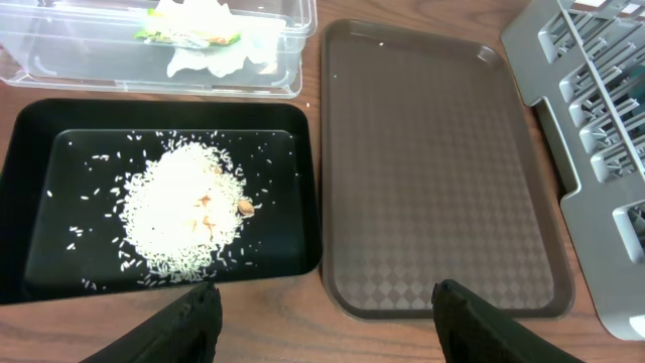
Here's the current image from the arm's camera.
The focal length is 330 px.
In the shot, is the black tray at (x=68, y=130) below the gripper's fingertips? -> No
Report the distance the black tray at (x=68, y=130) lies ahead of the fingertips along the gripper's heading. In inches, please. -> ~10.1 in
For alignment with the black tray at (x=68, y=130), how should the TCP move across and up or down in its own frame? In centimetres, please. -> Left by 26.9 cm / down by 2.8 cm
